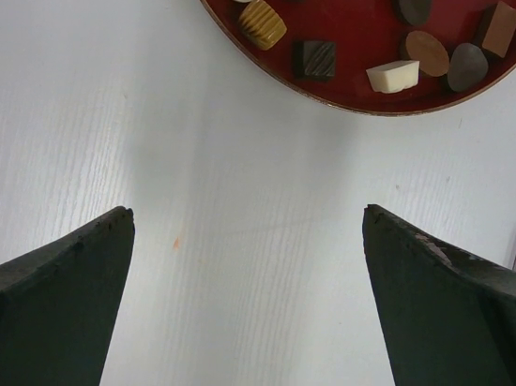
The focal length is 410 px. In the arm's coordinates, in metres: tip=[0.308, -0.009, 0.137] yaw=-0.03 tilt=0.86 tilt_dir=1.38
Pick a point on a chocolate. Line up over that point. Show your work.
Chocolate: pixel (313, 52)
Spot straight below the gripper: (213, 182)
Offset right in the image: about 0.063 m
Offset up in the image: about 0.085 m
Image right, in the arm's axes = (cos(yaw), sin(yaw)) = (cos(-0.03), sin(-0.03)) = (1.000, -0.030)
Image up, in the arm's axes = (-sin(yaw), cos(yaw)) = (0.030, 1.000)
Move = offset right * image right + offset up * image up = 0.063 * (1.000, -0.030) + 0.085 * (0.030, 1.000) = (0.066, 0.083) m
New position = tip + move = (0.308, -0.009) + (0.066, 0.083) = (0.374, 0.074) m
Distance to move = sqrt(0.066^2 + 0.083^2) = 0.106 m
Lined up before the move (within 0.02 m)? 0.106 >= 0.02, so no
